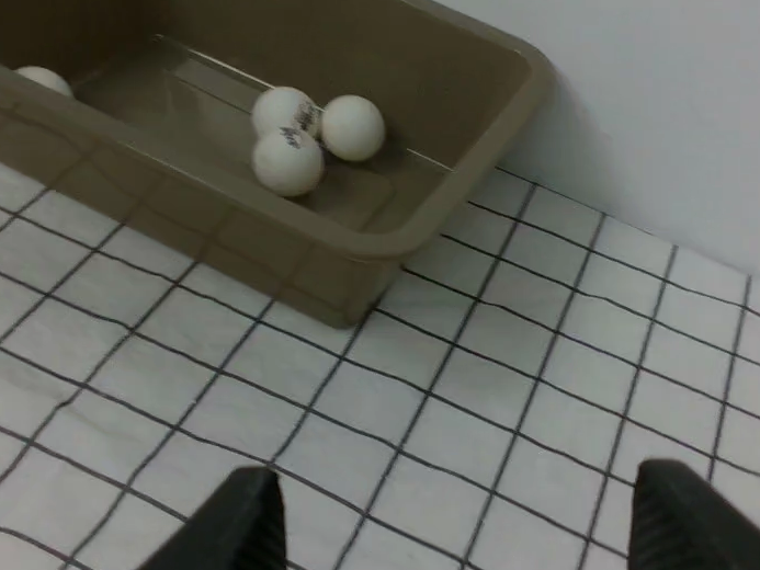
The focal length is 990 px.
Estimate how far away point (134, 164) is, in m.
0.502
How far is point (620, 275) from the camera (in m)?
0.644
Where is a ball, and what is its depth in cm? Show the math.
Pixel: (355, 132)
Edges: (353, 95), (353, 160)
Apparent span = 160 - 95 = 65 px
Physical span ≈ 4.0 cm
Distance = focal length × physical span / apparent span = 990 × 4.0 / 65 = 60.9 cm
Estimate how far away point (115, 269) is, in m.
0.531
